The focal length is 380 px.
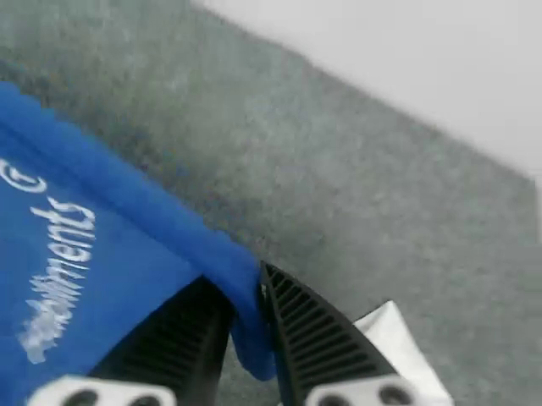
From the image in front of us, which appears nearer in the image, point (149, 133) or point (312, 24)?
point (149, 133)

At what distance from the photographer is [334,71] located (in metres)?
0.466

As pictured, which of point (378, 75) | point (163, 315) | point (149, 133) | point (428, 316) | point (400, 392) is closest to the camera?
point (400, 392)

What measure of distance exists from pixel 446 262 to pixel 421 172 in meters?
0.112

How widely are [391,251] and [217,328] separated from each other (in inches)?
12.97

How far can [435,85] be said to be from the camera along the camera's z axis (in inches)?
18.16

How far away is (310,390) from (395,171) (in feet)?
1.305

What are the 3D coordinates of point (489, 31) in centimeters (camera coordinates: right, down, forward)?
(21.4, -17.5, 39.0)

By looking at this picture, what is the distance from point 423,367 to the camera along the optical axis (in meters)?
0.365

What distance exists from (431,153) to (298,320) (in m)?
0.437

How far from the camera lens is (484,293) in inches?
17.30

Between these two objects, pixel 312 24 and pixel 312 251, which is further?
pixel 312 24

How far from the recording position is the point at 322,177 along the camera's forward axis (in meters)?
0.399

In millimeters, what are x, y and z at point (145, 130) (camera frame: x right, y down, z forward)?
(-116, -63, 332)

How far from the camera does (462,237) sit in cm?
45.6

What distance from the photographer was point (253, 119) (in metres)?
0.386

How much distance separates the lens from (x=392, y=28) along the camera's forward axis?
413 mm

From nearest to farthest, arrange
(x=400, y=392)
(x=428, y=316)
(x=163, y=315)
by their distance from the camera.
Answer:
(x=400, y=392) → (x=163, y=315) → (x=428, y=316)

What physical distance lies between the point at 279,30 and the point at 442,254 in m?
0.317

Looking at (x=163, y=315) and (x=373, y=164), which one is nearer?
(x=163, y=315)

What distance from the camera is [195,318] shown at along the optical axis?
10.3cm

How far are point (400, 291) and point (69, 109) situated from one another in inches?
13.67

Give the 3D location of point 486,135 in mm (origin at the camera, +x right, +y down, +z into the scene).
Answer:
(275, -90, 509)
